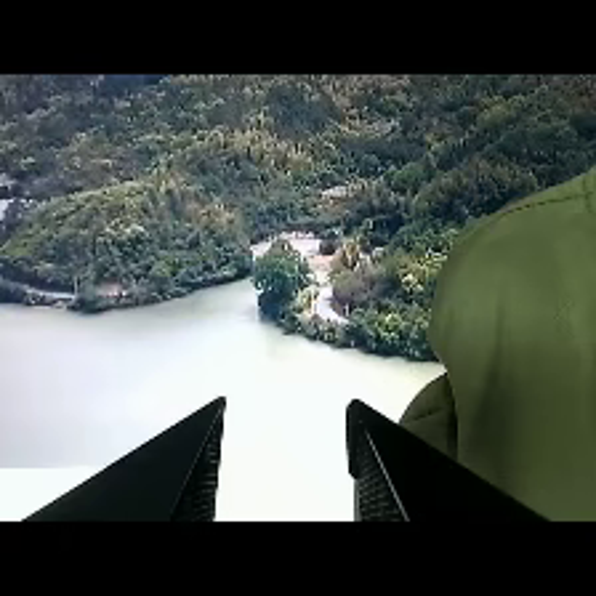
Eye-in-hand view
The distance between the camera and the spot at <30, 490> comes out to 22.3 centimeters.
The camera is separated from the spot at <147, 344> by 25.4 centimeters.
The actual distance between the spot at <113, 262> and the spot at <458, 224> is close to 14.9 centimeters.
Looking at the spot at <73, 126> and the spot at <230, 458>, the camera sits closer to the spot at <230, 458>.
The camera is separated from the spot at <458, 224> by 27.7 centimeters.
